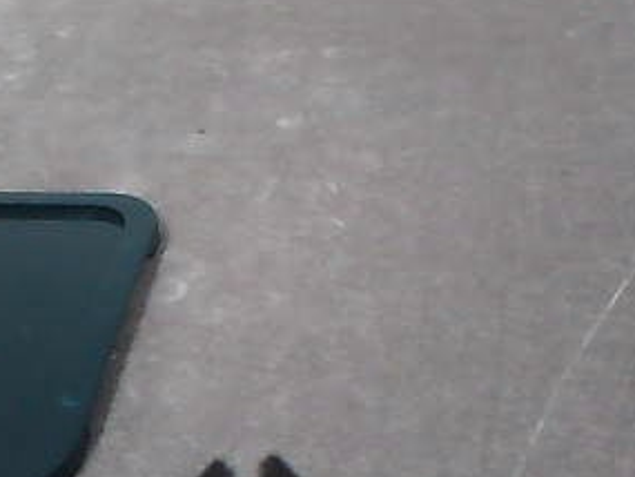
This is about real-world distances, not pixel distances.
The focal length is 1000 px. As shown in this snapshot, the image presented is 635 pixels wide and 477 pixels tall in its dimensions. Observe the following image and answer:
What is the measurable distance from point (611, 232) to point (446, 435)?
131mm

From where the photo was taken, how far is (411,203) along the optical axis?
1.330ft

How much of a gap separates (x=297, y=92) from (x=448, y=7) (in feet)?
0.457

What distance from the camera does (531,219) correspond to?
395 mm

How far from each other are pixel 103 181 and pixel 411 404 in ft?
0.593

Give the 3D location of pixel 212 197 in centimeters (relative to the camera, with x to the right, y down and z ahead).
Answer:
(-4.3, -1.7, 40.9)

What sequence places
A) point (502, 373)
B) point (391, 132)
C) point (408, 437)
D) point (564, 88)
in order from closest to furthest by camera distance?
point (408, 437), point (502, 373), point (391, 132), point (564, 88)

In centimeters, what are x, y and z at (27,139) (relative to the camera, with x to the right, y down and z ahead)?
(-13.3, -4.6, 45.4)

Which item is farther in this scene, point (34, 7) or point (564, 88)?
point (34, 7)

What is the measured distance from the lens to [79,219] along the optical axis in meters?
0.390

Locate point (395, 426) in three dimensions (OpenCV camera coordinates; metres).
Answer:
(0.023, 0.056, 0.298)

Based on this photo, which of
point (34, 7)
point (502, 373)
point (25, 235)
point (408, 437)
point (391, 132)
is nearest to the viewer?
point (408, 437)

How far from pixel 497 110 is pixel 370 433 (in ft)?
0.739

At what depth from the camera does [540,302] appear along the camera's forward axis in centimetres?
35.0

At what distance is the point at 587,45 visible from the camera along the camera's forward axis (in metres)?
0.539

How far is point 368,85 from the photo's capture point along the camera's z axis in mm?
499

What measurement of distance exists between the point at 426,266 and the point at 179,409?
0.112 metres

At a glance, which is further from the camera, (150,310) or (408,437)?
(150,310)

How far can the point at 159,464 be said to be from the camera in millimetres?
284

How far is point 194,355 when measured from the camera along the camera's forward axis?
0.325 metres

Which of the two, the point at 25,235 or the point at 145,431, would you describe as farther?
the point at 25,235

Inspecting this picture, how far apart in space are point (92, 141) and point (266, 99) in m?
0.088

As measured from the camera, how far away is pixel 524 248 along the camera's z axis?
37.8 centimetres
